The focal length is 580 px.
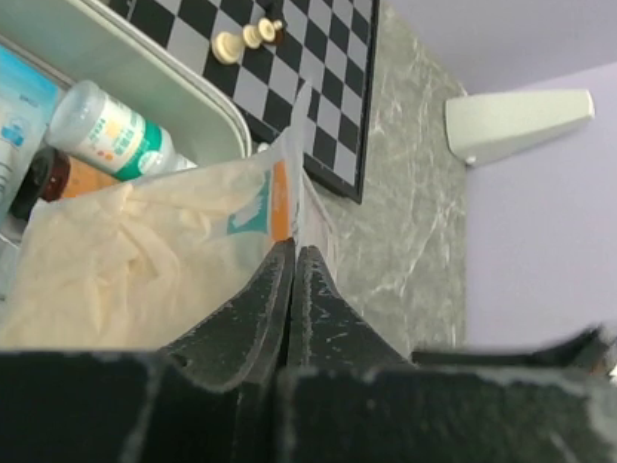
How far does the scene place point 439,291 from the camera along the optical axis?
0.769 m

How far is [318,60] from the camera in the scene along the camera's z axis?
57.8cm

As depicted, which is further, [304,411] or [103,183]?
[103,183]

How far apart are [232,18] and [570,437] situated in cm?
49.9

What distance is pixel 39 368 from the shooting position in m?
0.035

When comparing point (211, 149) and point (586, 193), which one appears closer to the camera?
point (211, 149)

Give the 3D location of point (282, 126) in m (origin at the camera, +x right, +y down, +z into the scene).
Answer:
(-0.023, -0.095, 0.520)

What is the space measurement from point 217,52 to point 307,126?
0.411 feet

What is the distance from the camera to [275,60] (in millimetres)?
523

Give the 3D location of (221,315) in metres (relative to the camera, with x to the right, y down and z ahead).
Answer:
(-0.014, 0.014, 0.098)

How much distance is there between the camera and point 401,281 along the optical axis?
2.277 feet

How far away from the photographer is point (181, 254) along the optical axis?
0.185m

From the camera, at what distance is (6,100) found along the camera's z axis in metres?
0.319

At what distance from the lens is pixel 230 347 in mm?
84

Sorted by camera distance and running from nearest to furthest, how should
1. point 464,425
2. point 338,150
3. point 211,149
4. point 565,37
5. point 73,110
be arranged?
point 464,425 < point 73,110 < point 211,149 < point 338,150 < point 565,37

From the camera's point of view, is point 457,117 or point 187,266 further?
point 457,117

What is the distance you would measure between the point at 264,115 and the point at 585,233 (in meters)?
0.520

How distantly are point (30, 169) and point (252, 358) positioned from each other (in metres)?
0.296

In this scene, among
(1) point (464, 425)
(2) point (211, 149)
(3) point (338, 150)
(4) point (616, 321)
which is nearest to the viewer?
(1) point (464, 425)

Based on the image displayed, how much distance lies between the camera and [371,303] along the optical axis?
0.637m

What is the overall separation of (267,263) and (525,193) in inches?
31.86

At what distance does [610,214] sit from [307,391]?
0.850m

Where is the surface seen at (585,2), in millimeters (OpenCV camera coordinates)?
(361, -299, 725)
